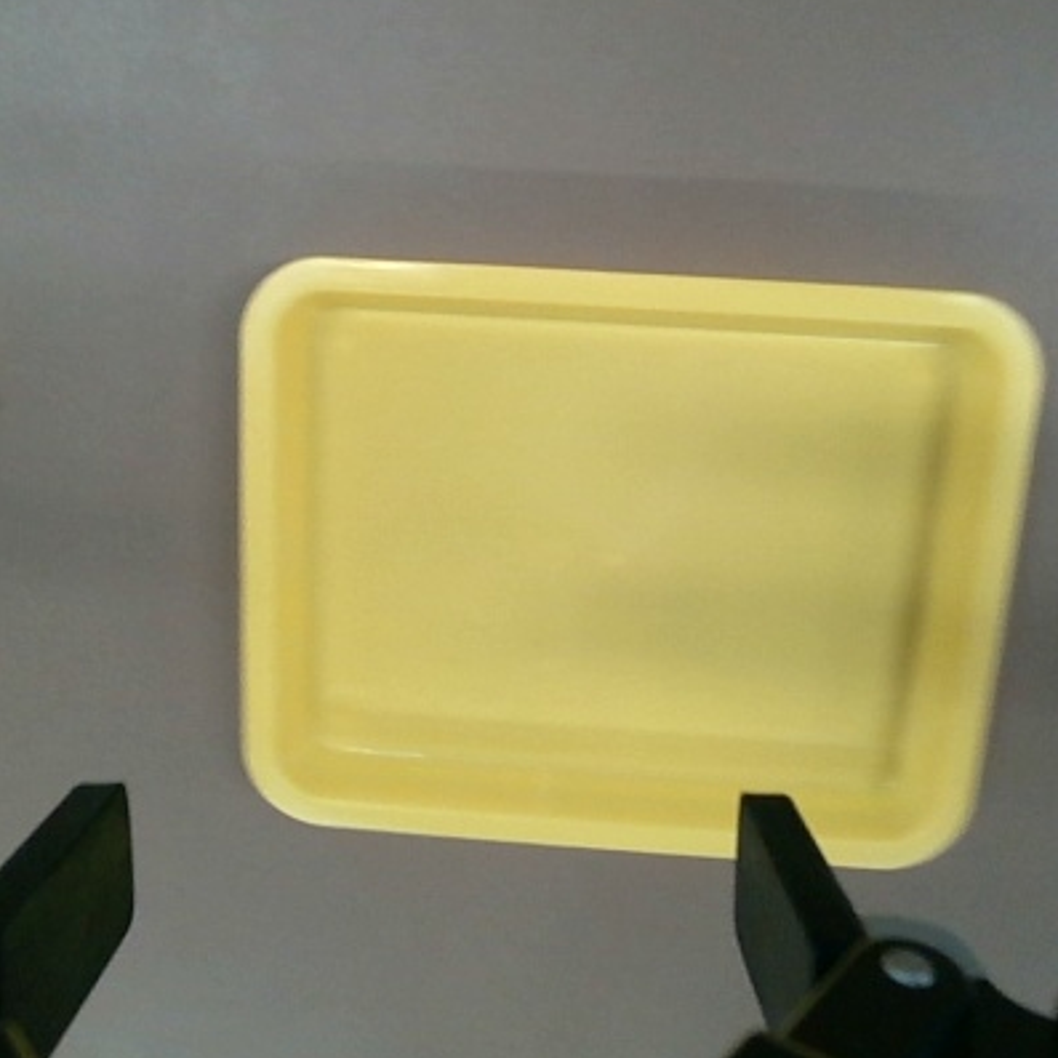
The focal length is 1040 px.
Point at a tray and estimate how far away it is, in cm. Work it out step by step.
Position in the image: (616, 552)
Edges: (244, 539), (1007, 584)
Apparent size = sqrt((1007 - 244)^2 + (584 - 539)^2) = 764 px
Physical size ≈ 33.2 cm
Depth = focal length * physical size / apparent size = 1040 * 33.2 / 764 = 45.2 cm
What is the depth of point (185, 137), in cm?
45.2
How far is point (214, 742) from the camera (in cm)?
51.3
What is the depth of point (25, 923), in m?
0.116
